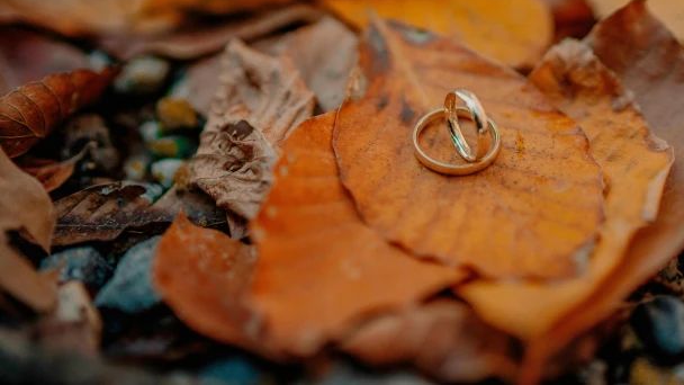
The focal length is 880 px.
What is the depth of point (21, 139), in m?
0.224
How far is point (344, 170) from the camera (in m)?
0.202
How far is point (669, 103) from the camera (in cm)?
22.1
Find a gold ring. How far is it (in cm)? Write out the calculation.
Location: (453, 167)
Endpoints: (413, 135), (497, 155)
Span in the image = √((497 − 413)² + (155 − 135)²) = 86 px
Actual span ≈ 2.0 cm
Distance from the camera = focal length × actual span / span in the image = 880 × 2.0 / 86 = 20.5 cm
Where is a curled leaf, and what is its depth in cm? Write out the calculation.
Location: (482, 204)
Endpoints: (353, 75), (587, 253)
Span in the image = √((587 − 353)² + (253 − 75)²) = 294 px
Actual span ≈ 6.8 cm
Distance from the camera = focal length × actual span / span in the image = 880 × 6.8 / 294 = 20.4 cm
